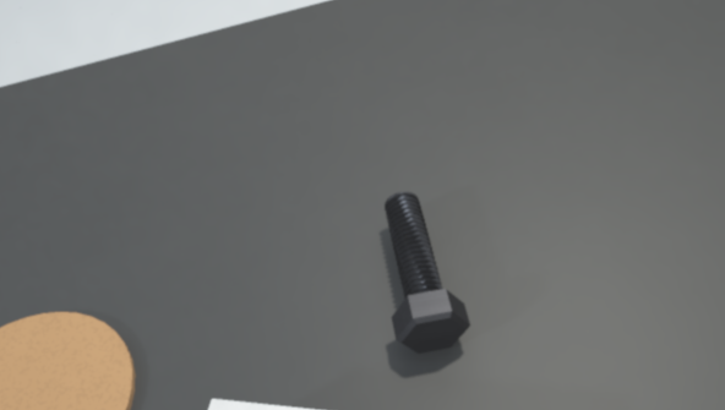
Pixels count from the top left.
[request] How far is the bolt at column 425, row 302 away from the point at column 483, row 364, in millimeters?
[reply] Roughly 43mm.
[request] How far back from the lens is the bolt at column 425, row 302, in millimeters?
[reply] Roughly 315mm.
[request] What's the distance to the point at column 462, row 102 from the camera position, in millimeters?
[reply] Roughly 452mm.
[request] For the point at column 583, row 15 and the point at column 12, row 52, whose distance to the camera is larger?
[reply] The point at column 12, row 52.
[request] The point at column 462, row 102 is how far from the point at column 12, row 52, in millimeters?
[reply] Roughly 1995mm.
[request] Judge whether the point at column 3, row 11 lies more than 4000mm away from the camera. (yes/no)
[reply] No.
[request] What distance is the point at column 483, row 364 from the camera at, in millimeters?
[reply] Roughly 325mm.
